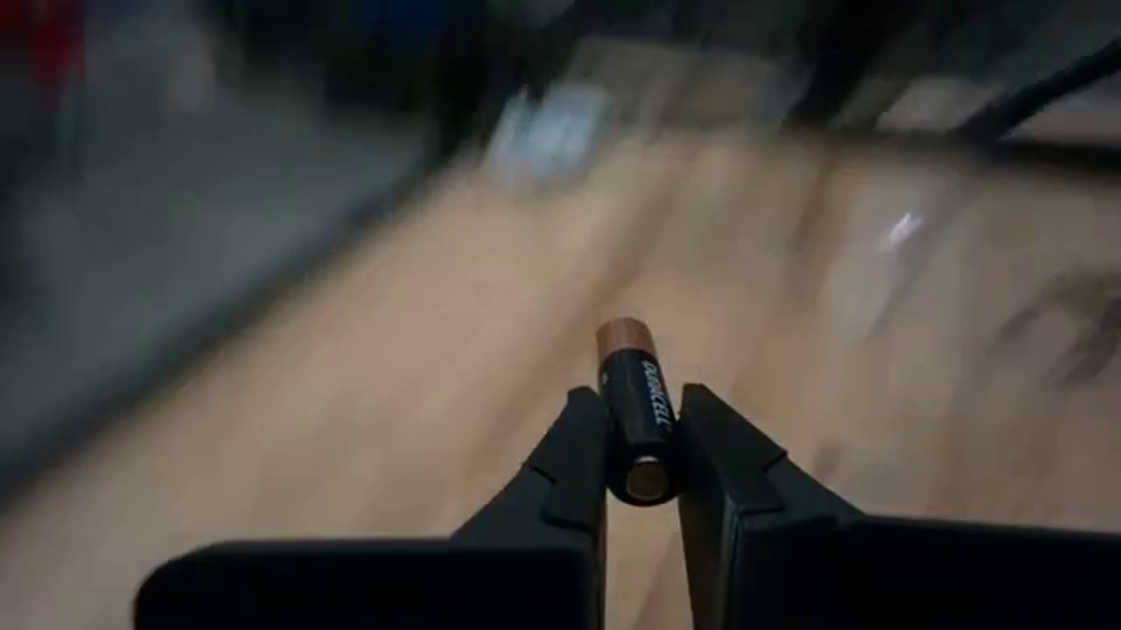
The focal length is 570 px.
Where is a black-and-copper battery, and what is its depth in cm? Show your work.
Location: (633, 378)
Edge pixels: (612, 414), (671, 408)
Size in the image = sqrt((671 - 612)^2 + (414 - 408)^2) = 59 px
True size ≈ 1.0 cm
Distance = focal length * true size / size in the image = 570 * 1.0 / 59 = 9.7 cm
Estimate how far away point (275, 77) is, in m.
3.316
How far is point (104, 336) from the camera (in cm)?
194.7
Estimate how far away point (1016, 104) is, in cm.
54.1
